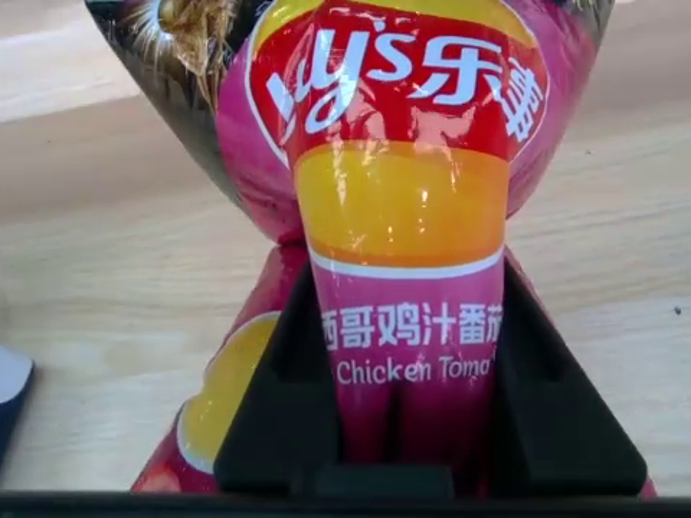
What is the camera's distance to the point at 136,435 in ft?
0.87

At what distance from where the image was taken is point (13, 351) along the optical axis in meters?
0.29

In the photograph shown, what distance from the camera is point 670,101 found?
0.32 metres

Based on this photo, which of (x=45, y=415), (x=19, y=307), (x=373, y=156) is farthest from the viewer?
(x=19, y=307)

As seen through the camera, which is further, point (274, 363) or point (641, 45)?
point (641, 45)

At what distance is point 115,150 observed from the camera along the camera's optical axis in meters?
0.42

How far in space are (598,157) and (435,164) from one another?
29.4 cm

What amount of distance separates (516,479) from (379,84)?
59 millimetres

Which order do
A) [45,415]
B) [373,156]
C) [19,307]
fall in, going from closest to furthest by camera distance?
[373,156]
[45,415]
[19,307]

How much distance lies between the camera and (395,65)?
67 mm

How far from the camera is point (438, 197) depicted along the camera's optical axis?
0.215 ft

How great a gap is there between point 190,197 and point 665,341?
325mm

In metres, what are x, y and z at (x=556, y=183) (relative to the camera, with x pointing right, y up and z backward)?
(0.138, 0.050, -0.302)

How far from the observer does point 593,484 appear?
0.06 metres

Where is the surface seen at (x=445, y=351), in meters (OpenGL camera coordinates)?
(0.015, -0.014, -0.069)

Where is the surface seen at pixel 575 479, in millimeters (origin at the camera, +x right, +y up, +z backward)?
(30, -29, -59)

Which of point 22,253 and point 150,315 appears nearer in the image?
point 150,315

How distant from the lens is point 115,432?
0.887ft

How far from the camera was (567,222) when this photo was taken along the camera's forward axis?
11.24 inches

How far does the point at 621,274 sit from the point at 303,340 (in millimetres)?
239

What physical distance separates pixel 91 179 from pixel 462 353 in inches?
16.24

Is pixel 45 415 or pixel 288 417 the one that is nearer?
pixel 288 417

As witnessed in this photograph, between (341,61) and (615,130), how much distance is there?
318 mm
